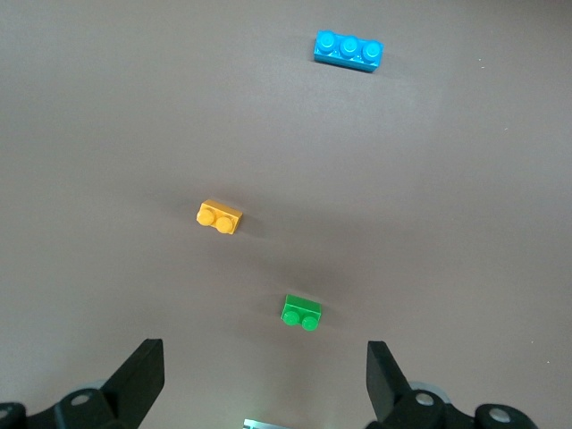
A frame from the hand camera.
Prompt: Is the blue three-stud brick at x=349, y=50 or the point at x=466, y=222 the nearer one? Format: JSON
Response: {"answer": "blue three-stud brick at x=349, y=50"}

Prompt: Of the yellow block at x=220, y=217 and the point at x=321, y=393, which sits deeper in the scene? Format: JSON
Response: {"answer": "point at x=321, y=393"}

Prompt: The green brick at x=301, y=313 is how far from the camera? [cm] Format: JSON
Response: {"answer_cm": 57.9}

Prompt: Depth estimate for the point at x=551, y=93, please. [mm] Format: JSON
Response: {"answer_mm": 525}

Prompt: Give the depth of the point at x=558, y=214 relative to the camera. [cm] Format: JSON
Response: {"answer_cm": 56.7}

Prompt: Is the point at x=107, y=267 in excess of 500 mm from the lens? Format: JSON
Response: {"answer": true}

